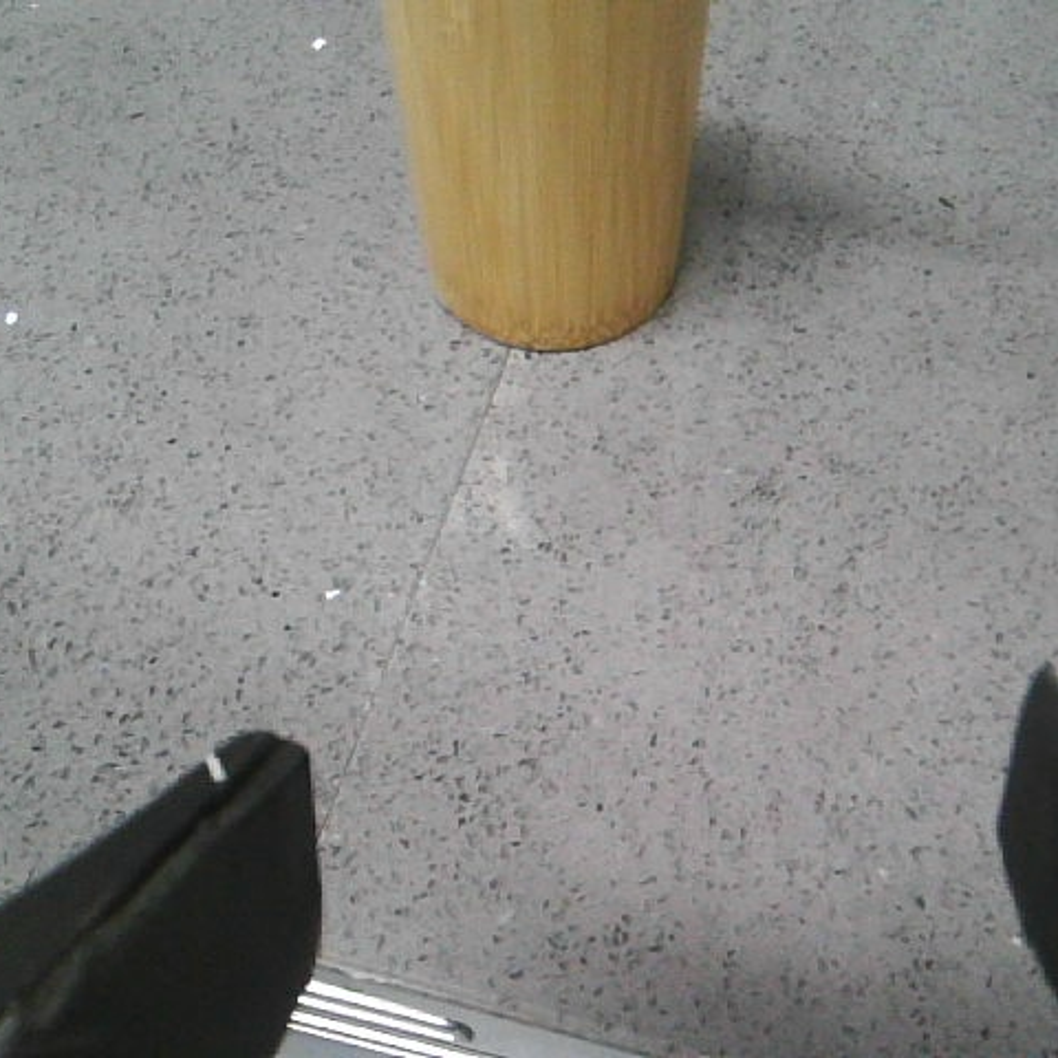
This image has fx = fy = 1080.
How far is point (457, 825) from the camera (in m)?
0.252
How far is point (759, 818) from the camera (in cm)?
25.5
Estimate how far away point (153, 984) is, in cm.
8.4
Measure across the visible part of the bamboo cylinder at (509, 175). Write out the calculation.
Real size ≈ 7.4 cm
Edges: (413, 175), (686, 175)
Apparent size = 686 - 413 = 273 px
